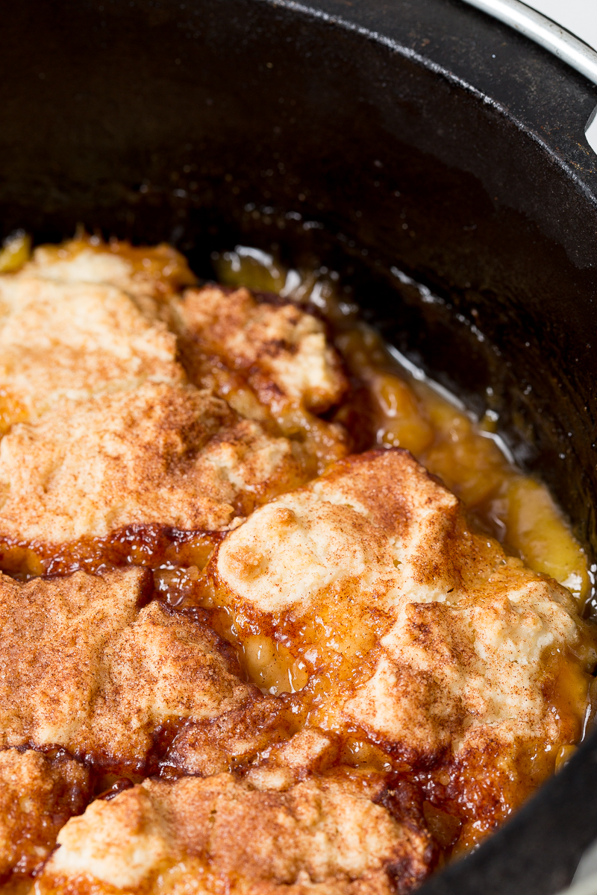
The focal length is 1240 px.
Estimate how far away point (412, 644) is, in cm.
29.7
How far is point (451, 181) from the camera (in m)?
0.35
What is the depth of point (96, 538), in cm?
32.2
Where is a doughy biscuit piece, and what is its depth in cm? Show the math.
Pixel: (265, 344)
Edges: (180, 298), (344, 391)
Size in the image = sqrt((344 - 180)^2 + (391 - 298)^2) = 189 px
True size ≈ 5.5 cm
Depth = focal length * true size / size in the image = 1240 * 5.5 / 189 = 36.1 cm
